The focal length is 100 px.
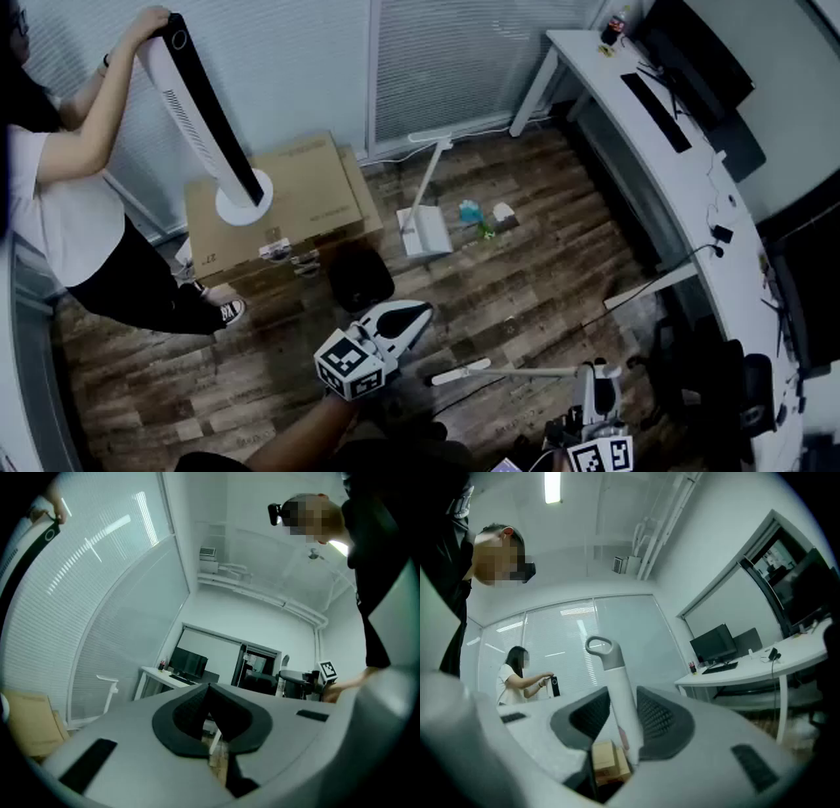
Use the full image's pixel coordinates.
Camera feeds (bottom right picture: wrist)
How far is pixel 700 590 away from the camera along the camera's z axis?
1109 millimetres

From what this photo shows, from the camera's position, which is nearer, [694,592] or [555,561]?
[694,592]

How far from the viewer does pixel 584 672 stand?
1.067m

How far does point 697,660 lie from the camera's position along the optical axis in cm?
144.3

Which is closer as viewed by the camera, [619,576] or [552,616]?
[552,616]

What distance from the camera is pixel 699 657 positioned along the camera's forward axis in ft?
4.066

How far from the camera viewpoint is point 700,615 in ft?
4.367

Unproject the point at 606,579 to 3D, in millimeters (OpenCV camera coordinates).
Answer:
(-395, -1096, 1640)

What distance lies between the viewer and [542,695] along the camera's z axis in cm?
83.5

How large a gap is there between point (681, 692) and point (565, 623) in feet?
5.878

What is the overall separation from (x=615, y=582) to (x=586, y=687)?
1.731 metres

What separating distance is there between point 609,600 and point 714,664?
177.9 cm

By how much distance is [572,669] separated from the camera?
1.046 metres

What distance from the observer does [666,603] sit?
175.9cm

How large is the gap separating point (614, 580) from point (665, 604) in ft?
3.422

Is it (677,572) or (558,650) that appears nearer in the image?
(558,650)

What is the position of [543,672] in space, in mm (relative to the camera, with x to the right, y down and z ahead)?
(-982, 384, 929)
